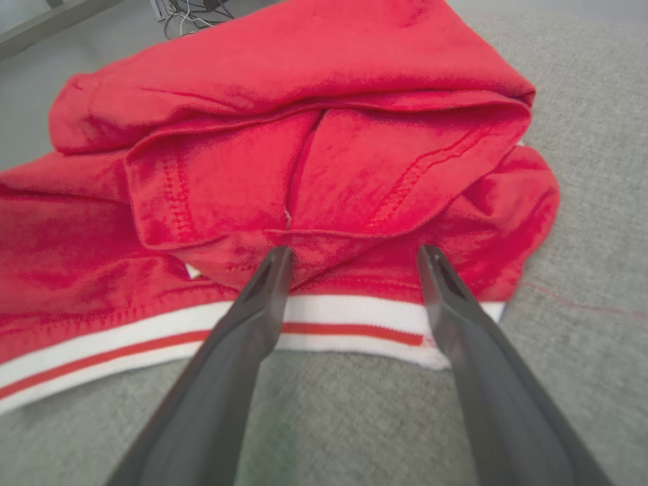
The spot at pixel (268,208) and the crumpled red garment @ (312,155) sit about 2.6 centimetres from each other.
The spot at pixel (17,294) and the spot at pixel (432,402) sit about 15.1 centimetres from each other.
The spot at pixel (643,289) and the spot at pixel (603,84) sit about 12.5 centimetres from each other.
